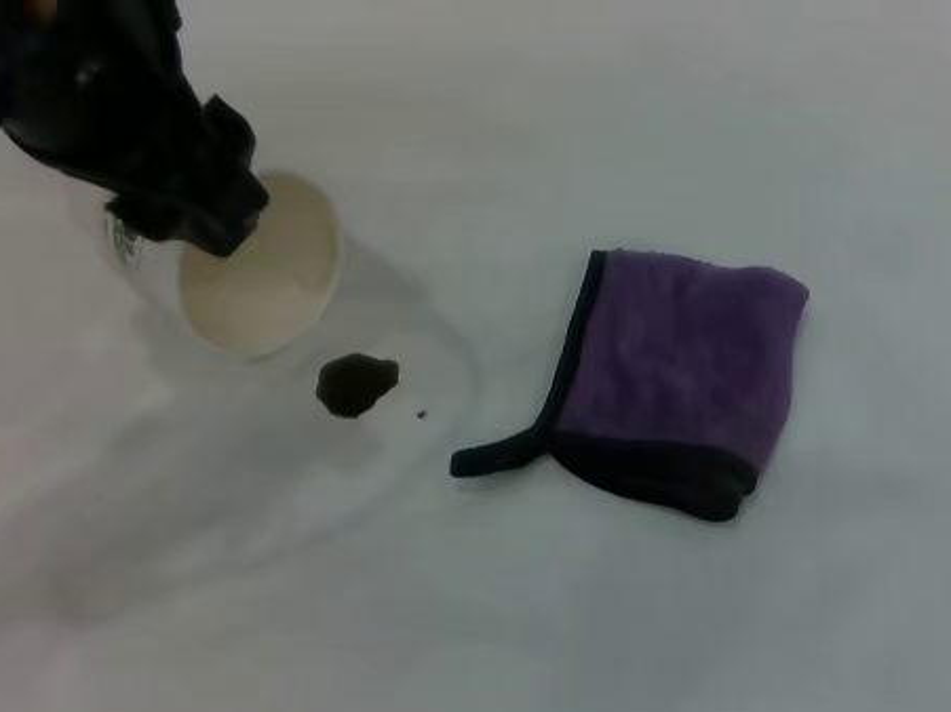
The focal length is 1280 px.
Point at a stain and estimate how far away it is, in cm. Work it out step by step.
Position in the image: (357, 384)
Opposite edges: (317, 386), (393, 386)
Apparent size = 393 − 317 = 76 px
True size ≈ 3.6 cm
Depth = focal length × true size / apparent size = 1280 × 3.6 / 76 = 60.6 cm
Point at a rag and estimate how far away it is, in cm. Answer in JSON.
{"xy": [686, 380], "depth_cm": 57.8}
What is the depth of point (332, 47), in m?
0.738
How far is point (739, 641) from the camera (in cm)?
52.9
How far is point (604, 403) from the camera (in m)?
0.579
